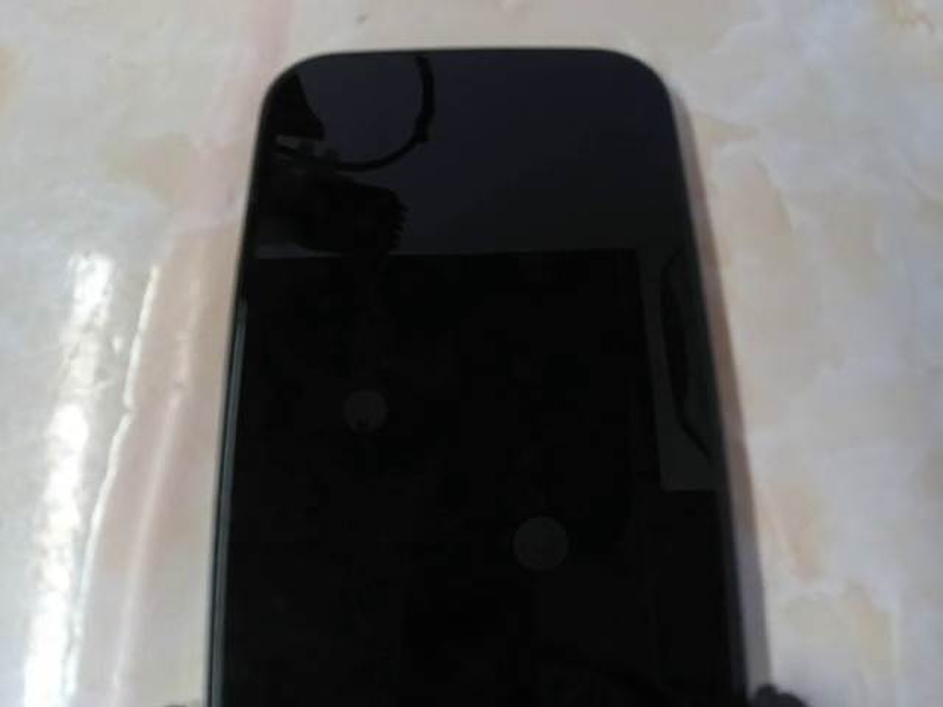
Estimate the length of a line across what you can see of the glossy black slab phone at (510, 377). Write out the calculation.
Real size ≈ 7.6 cm
Edge pixels: (227, 377), (728, 377)
Apparent size = 728 − 227 = 501 px
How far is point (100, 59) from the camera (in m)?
0.141
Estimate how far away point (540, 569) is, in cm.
9.7
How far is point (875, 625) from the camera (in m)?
0.099
